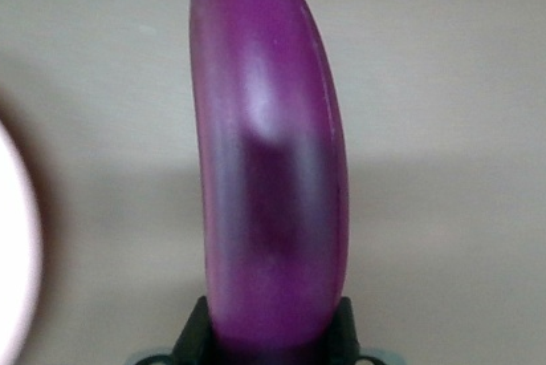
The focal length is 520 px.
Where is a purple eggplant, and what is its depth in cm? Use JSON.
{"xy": [267, 112], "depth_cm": 12.3}
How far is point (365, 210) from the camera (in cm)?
25.4
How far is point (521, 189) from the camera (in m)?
0.257
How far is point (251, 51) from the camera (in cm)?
12.5
